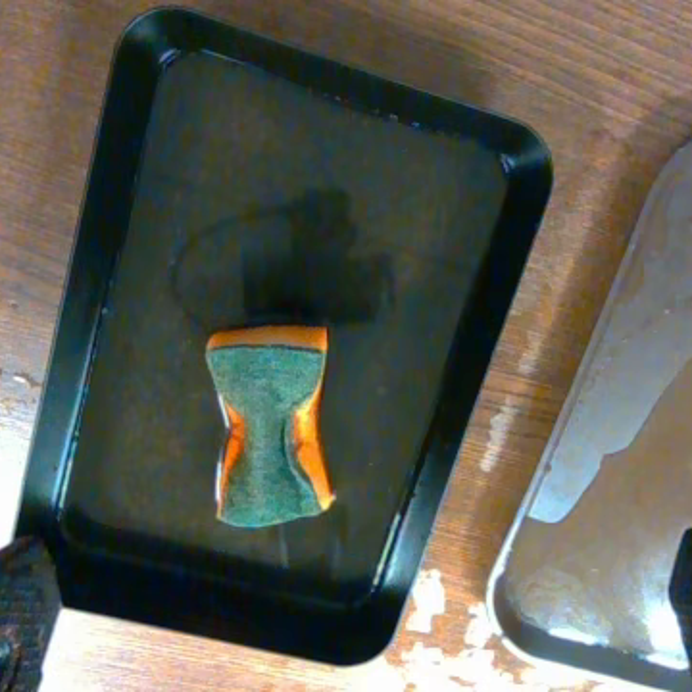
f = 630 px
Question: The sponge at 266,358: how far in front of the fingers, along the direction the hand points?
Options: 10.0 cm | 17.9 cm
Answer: 17.9 cm

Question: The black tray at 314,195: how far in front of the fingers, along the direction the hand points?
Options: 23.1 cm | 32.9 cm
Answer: 23.1 cm

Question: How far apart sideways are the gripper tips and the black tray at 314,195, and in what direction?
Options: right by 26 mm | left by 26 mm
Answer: left by 26 mm

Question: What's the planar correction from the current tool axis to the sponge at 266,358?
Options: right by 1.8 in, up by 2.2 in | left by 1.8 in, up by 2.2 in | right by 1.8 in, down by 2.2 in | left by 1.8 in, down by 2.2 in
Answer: left by 1.8 in, down by 2.2 in

